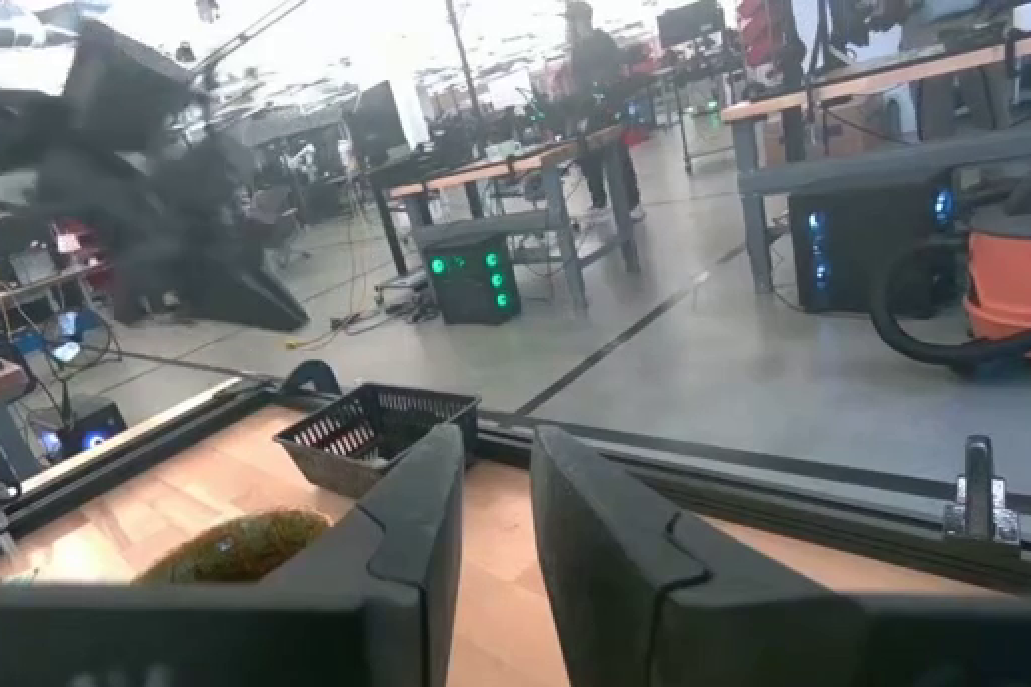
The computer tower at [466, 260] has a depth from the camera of 383 cm.
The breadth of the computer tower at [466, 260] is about 51 cm.
